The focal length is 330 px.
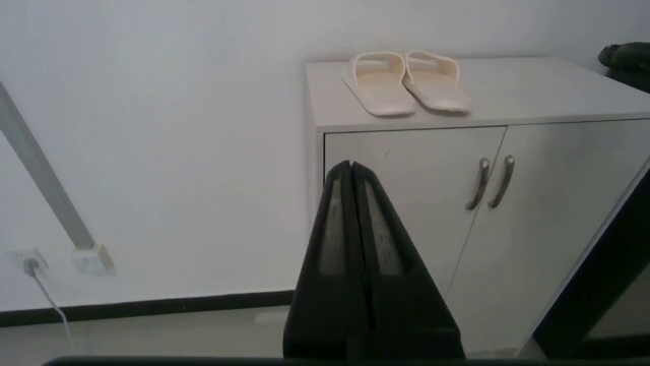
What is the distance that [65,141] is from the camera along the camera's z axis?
575mm

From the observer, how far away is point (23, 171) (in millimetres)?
591

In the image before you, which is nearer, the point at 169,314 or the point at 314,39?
the point at 314,39

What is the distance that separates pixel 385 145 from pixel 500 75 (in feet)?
0.916

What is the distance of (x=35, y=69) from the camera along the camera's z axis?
0.508 metres

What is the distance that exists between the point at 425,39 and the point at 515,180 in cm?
28.9

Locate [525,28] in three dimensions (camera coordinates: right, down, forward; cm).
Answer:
(36.3, -28.3, 57.8)

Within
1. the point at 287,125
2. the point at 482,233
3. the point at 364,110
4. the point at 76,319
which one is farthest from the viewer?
the point at 76,319

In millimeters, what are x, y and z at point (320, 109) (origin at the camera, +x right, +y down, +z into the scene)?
(-2, -90, 380)

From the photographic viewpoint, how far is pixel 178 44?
514 millimetres

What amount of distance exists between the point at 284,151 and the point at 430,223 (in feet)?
1.015

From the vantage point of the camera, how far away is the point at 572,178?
17.43 inches

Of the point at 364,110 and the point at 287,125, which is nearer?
the point at 364,110

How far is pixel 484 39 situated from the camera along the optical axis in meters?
0.576

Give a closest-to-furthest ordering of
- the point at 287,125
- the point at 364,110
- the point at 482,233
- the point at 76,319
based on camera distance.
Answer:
the point at 364,110
the point at 482,233
the point at 287,125
the point at 76,319

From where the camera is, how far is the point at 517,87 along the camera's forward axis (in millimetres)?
460

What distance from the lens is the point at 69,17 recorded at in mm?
479

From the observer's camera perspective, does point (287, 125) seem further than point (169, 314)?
No

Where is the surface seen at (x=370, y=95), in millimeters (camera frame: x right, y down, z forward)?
(56, -108, 384)

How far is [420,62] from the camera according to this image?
0.438m

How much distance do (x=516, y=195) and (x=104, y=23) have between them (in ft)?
2.125

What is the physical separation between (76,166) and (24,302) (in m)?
0.439

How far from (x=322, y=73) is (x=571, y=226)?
0.448 meters
